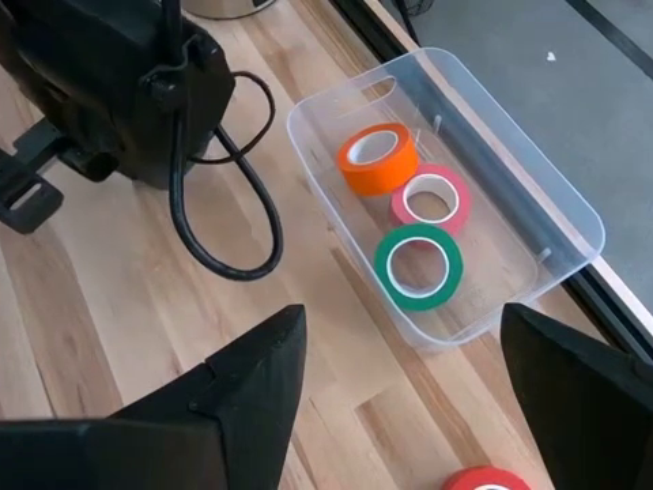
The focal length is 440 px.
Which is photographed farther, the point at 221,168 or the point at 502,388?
the point at 221,168

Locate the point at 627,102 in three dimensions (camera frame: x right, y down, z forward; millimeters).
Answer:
(1047, -496, 1423)

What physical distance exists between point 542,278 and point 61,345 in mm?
362

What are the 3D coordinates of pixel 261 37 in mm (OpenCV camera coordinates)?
(-64, -209, 449)

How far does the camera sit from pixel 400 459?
0.287 metres

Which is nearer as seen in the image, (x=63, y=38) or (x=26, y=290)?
(x=63, y=38)

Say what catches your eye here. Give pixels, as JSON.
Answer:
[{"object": "clear bin", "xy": [524, 164]}]

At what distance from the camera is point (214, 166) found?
0.391 metres

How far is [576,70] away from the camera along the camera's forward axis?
58.80 inches

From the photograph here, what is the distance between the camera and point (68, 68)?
0.608ft

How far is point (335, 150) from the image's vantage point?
1.278 feet

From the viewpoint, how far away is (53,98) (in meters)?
0.247

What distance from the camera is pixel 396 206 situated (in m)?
0.332

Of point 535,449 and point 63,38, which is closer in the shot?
point 63,38

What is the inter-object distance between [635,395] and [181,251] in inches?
13.46

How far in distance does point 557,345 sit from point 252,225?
0.308 meters

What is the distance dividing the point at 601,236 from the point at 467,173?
0.444ft

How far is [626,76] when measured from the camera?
146.8 cm
